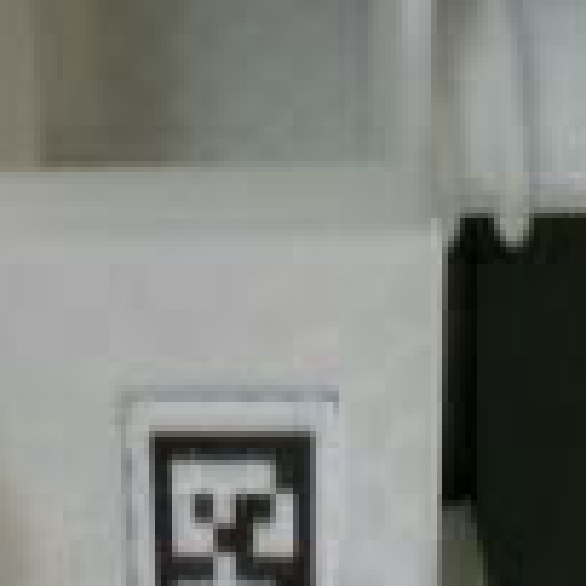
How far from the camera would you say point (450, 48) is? Somewhere near 4.6 in.
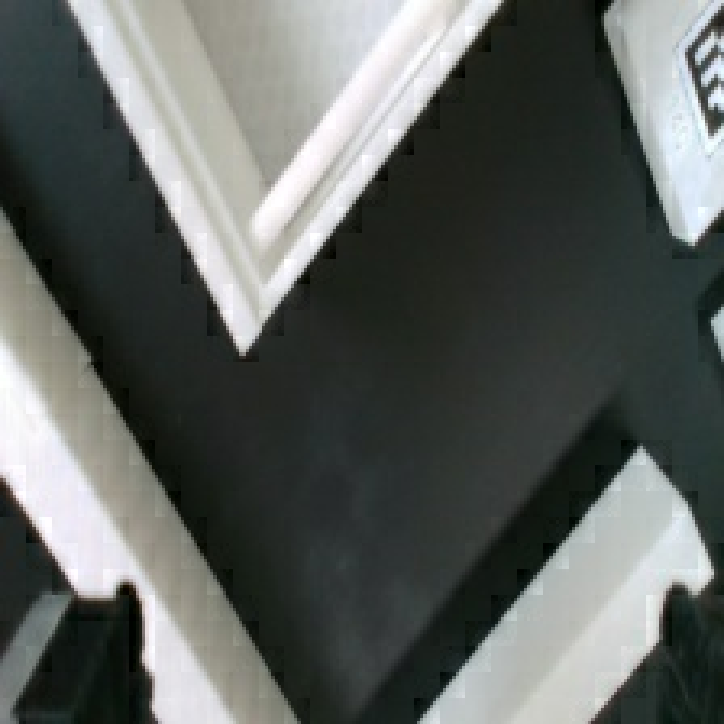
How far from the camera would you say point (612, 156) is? Somewhere near 7.3 in.
